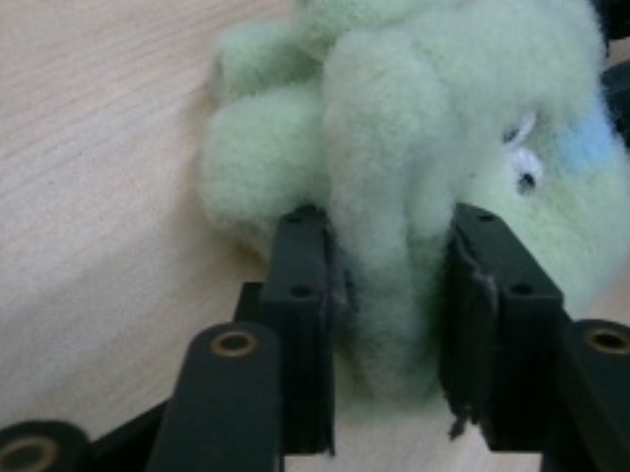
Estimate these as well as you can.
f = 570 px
<question>the camera and the plush toy at x=415, y=159 more than 4cm apart? Reply YES or NO.</question>
<answer>YES</answer>
<question>From where this photo was taken, how far away is point x=328, y=109 (cm)?</question>
<answer>8.6</answer>
<question>Please give distance of point x=246, y=278 from the plush toy at x=415, y=159. Give it in cm.</question>
<answer>4.8</answer>
<question>I'd like the distance from the camera to point x=333, y=138. Give it in cm.</question>
<answer>8.5</answer>
<question>Given point x=246, y=278 and point x=417, y=40, return the one closer to the camera.</question>
<answer>point x=417, y=40</answer>
<question>please estimate depth for point x=341, y=267
Give it in cm.</question>
<answer>8.7</answer>
<question>depth of point x=172, y=43 relative to point x=264, y=288, how much more
Give it in cm.</question>
<answer>5.5</answer>
